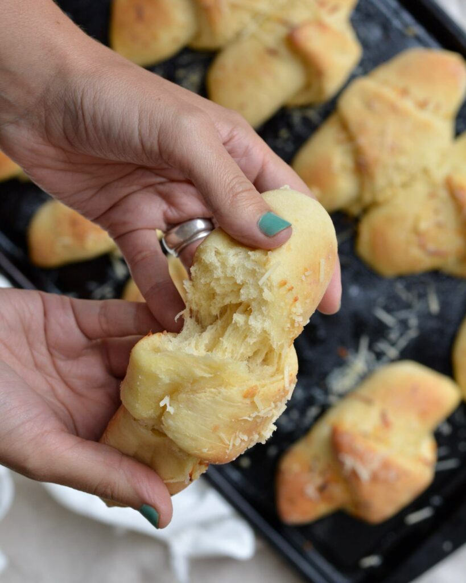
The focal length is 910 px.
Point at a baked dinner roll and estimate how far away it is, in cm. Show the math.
Pixel: (227, 349)
Opposite edges: (150, 466), (318, 204)
Size in the image = sqrt((318 - 150)**2 + (466 - 204)**2) = 311 px
True size ~ 10.3 cm
Distance = focal length * true size / size in the image = 910 * 10.3 / 311 = 30.1 cm
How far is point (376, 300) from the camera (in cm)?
48.8
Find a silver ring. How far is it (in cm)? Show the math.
Pixel: (186, 235)
Opposite edges: (164, 246), (211, 221)
Size in the image = sqrt((211 - 164)**2 + (246 - 221)**2) = 53 px
True size ~ 2.2 cm
Distance = focal length * true size / size in the image = 910 * 2.2 / 53 = 37.8 cm
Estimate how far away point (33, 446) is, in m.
0.300
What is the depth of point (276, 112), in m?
0.489
